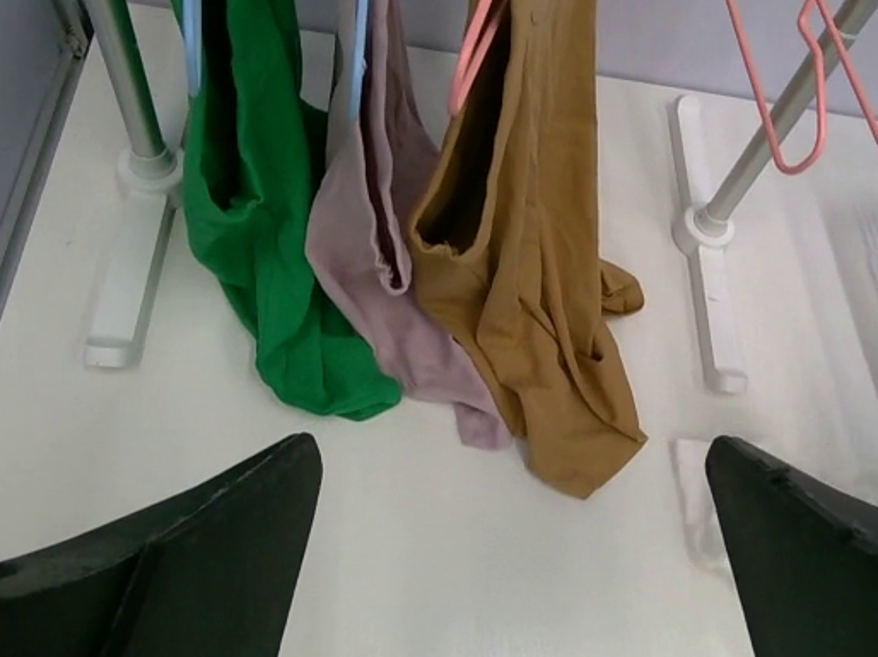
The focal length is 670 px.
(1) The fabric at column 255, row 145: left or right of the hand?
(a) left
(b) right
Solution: a
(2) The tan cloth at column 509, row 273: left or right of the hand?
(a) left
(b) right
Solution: a
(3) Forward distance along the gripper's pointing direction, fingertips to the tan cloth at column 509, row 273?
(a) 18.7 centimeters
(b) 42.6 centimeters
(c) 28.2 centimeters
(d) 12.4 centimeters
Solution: c
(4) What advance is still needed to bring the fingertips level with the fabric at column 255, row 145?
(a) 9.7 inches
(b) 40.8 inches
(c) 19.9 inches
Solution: a
